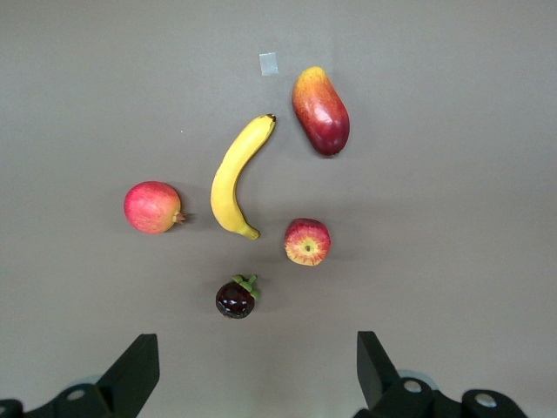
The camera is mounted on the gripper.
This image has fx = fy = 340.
Teleop here, how wide is the fruit group at (x=319, y=109) so I can set the jaws? [m] 0.061
Please tell me the depth of the banana as seen from the camera. [m] 0.478
how long the fruit group at (x=319, y=109) in real life
[m] 0.115
Based on this photo, what's the distance between the fruit group at (x=319, y=109) and the banana at (x=254, y=135)? [m] 0.098
